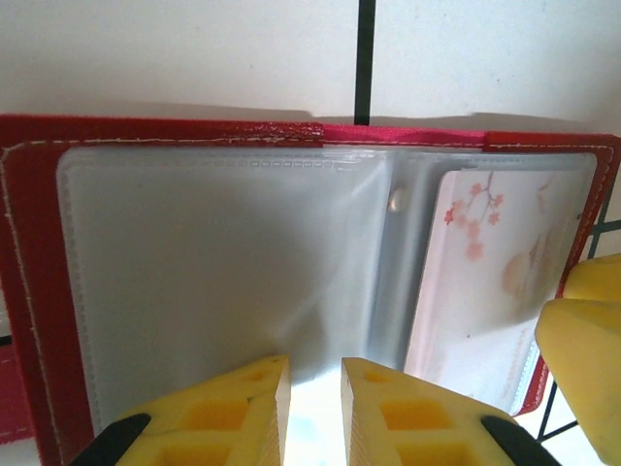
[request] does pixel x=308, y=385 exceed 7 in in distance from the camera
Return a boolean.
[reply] False
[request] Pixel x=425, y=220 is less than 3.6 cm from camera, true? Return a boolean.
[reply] False
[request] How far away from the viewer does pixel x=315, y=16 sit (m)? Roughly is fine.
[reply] 0.07
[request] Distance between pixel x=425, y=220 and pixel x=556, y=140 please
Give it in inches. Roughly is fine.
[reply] 2
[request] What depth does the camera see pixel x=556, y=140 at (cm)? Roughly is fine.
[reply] 10
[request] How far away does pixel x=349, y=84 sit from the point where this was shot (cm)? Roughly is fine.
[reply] 8
